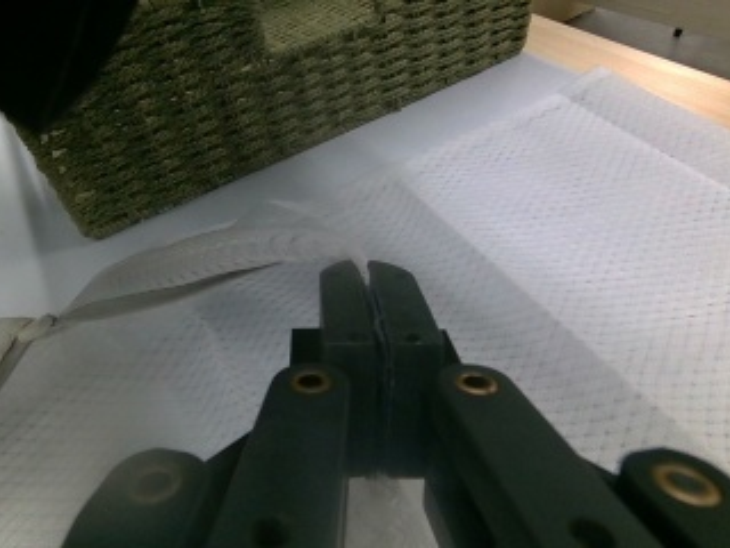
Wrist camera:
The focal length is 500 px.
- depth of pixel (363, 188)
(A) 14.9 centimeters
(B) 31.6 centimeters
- B
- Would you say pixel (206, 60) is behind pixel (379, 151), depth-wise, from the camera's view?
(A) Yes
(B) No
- B
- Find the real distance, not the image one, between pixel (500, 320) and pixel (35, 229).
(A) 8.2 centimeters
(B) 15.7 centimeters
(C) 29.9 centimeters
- C
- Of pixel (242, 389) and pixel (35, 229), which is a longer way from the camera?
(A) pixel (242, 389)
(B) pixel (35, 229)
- B
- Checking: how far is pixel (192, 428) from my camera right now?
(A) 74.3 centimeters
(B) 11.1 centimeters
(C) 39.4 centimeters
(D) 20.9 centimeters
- D
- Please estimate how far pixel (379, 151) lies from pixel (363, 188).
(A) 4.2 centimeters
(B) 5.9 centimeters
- A
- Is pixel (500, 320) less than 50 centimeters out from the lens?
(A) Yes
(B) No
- A
